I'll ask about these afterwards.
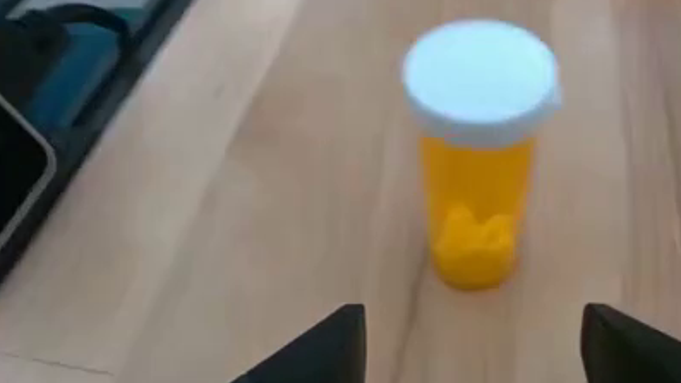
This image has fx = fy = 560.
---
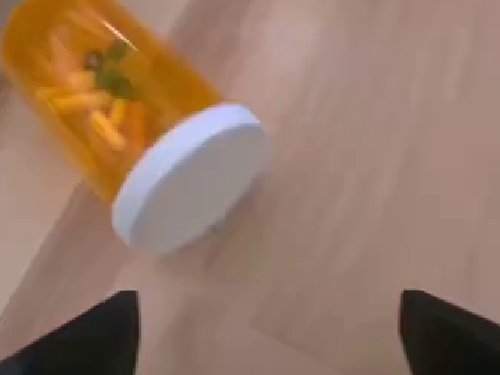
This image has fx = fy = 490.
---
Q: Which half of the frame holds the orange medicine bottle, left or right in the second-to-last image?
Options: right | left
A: right
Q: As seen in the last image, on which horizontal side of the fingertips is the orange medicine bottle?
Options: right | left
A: left
